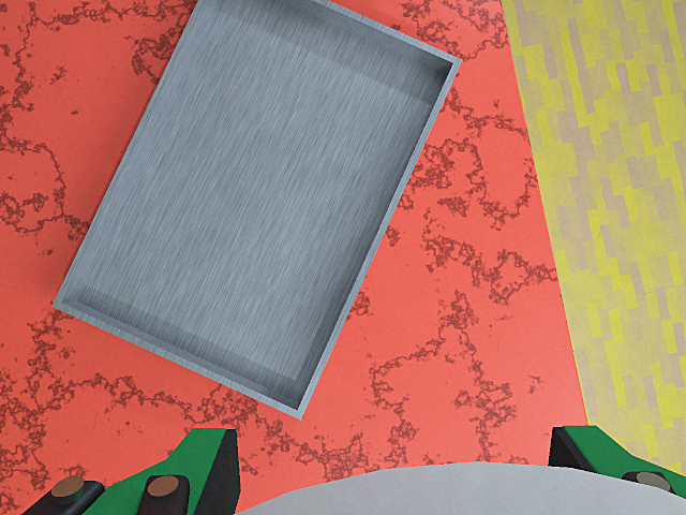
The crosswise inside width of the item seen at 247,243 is 16.3 cm.
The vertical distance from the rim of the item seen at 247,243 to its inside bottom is 1.8 cm.
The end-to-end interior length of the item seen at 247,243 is 24.2 cm.
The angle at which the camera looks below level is 87 deg.
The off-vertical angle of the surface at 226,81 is 90 deg.
